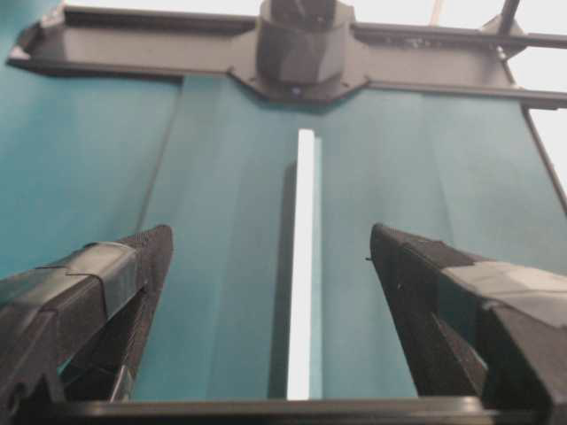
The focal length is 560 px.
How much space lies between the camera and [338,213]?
61.6cm

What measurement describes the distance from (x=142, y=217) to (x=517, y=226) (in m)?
0.408

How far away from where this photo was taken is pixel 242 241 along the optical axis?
1.911ft

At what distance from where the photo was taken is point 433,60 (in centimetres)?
85.7

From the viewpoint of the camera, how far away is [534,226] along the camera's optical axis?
2.024 ft

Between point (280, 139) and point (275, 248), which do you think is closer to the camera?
point (275, 248)

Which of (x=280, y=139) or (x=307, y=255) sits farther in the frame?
(x=280, y=139)

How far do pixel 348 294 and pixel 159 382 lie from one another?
0.631 feet

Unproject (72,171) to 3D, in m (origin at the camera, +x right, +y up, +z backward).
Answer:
(-0.233, 0.044, -0.653)

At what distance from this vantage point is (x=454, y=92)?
31.04 inches

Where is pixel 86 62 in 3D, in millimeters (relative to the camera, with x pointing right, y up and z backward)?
(-265, 208, -797)

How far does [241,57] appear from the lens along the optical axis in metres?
0.814

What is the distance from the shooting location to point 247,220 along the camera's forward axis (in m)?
0.604

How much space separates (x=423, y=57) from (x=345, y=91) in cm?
17.8

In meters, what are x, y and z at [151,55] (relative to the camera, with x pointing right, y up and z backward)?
(-0.178, 0.226, -0.826)

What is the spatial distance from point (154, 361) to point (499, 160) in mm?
475

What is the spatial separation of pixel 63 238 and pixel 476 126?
1.736ft

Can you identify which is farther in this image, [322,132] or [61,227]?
[322,132]

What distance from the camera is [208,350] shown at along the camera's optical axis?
19.40 inches

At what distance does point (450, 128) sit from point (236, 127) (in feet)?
0.913

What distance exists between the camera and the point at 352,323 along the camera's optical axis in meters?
0.517
